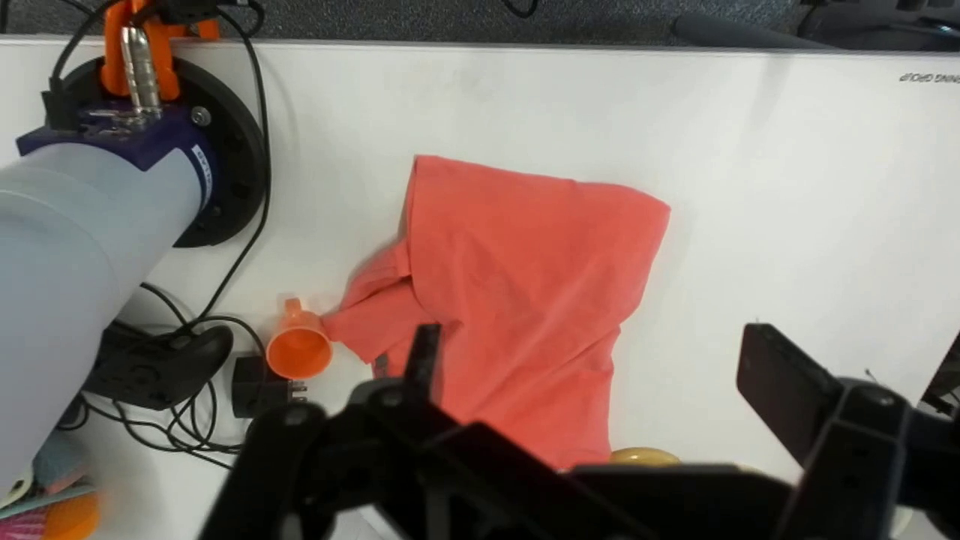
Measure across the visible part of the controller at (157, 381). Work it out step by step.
Real span: about 7.3 cm
Endpoints: (156, 410), (159, 334)
Span in the image = sqrt((159 - 156)^2 + (410 - 334)^2) = 76 px
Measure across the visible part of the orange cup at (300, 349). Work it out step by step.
Real span: about 6.6 cm
Endpoints: (289, 379), (314, 313)
Span in the image = sqrt((314 - 289)^2 + (379 - 313)^2) = 71 px
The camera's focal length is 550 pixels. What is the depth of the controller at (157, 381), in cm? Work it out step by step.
Distance from the camera = focal length * real span / span in the image = 550 * 7.3 / 76 = 52.8 cm
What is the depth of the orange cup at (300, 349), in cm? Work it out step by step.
Distance from the camera = focal length * real span / span in the image = 550 * 6.6 / 71 = 51.1 cm
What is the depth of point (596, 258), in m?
0.493
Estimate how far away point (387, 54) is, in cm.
42.9
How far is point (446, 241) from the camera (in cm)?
48.5
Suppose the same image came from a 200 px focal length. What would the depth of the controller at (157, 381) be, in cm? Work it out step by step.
Distance from the camera = focal length * real span / span in the image = 200 * 7.3 / 76 = 19.2 cm
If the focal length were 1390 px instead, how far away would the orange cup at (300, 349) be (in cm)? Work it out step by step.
Distance from the camera = focal length * real span / span in the image = 1390 * 6.6 / 71 = 129.2 cm
